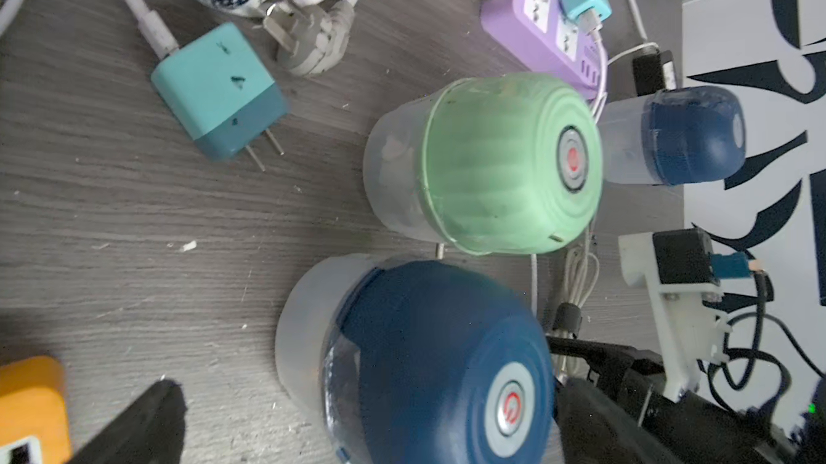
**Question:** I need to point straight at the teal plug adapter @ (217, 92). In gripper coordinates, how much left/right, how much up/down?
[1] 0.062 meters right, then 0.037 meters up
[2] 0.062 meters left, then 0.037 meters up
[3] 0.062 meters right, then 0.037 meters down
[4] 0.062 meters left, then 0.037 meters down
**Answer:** 2

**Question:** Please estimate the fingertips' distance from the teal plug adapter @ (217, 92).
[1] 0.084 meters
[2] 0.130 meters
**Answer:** 2

